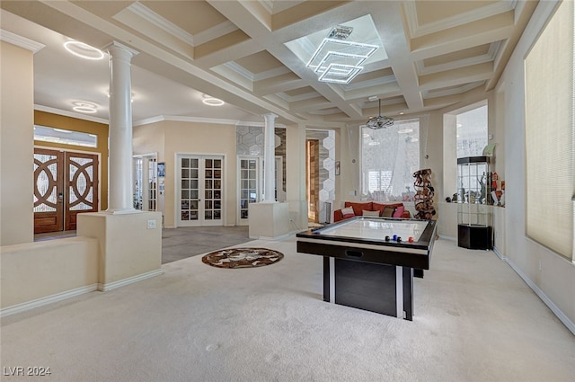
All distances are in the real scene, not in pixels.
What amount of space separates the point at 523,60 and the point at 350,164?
4.62 m

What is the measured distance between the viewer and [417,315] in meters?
2.46

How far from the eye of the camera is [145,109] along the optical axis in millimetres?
7324

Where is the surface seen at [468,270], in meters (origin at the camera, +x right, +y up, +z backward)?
(2.59, -1.13, -3.87)

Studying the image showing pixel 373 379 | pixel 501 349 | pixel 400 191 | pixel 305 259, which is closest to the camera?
pixel 373 379

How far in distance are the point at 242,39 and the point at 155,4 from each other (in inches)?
39.9

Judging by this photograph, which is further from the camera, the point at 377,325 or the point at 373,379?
the point at 377,325

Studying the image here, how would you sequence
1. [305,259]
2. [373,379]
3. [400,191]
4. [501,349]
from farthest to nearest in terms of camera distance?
[400,191] → [305,259] → [501,349] → [373,379]

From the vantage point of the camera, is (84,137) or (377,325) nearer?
(377,325)

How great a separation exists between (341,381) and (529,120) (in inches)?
143

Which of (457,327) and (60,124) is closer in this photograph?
(457,327)

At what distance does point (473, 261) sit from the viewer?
171 inches

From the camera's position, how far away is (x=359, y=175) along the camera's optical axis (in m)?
7.61

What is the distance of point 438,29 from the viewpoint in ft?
11.6

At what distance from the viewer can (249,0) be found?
287 cm

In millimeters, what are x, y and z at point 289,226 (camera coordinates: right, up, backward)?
(59, -937, -7043)

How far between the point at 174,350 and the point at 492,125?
245 inches

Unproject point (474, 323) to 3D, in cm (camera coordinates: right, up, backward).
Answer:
(162, -114, -234)

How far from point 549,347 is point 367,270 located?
4.44ft

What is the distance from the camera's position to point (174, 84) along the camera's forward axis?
5.53 meters

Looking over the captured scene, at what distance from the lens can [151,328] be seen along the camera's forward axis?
225 centimetres

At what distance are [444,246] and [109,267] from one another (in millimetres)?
5678

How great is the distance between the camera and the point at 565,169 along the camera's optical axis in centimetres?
234
